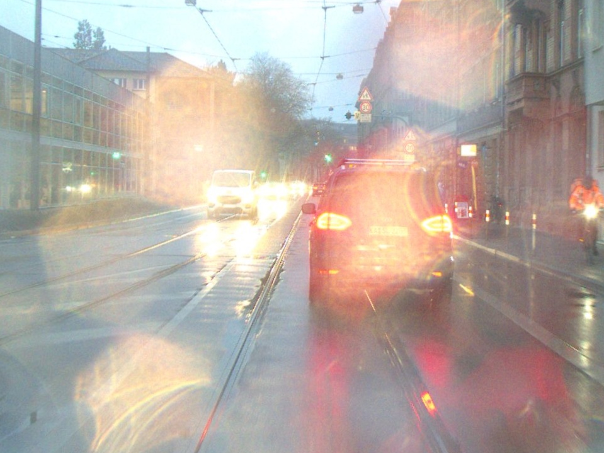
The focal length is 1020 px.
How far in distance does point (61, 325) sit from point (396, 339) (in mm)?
3772

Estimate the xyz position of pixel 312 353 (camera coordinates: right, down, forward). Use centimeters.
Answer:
(13, 139, 1188)

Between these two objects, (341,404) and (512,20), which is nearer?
(341,404)

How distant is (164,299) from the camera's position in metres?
13.4

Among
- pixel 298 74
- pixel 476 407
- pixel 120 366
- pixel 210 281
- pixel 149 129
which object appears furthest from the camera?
pixel 149 129

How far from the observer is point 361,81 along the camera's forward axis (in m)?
53.0

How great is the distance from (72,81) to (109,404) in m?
46.6

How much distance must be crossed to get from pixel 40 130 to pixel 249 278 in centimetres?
3467

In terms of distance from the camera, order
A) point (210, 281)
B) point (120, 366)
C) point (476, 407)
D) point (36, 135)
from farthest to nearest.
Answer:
point (36, 135), point (210, 281), point (476, 407), point (120, 366)

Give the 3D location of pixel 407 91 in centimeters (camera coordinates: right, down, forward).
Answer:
(553, -672, 5286)

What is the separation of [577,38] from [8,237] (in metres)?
17.0

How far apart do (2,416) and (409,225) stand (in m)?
6.20

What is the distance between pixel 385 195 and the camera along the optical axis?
11.9 m

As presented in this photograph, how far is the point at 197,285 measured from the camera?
15.1 metres

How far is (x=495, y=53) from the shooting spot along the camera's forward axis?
42269 mm

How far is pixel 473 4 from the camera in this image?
48317mm

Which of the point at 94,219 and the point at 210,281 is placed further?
the point at 94,219

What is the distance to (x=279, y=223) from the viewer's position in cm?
1185

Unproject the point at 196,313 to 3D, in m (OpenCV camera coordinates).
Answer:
(-1.22, 0.96, 11.93)

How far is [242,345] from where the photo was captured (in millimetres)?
11771

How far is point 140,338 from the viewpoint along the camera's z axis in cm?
1007

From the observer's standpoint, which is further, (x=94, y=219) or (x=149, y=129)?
(x=149, y=129)

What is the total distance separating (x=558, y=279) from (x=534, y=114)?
12.1 meters
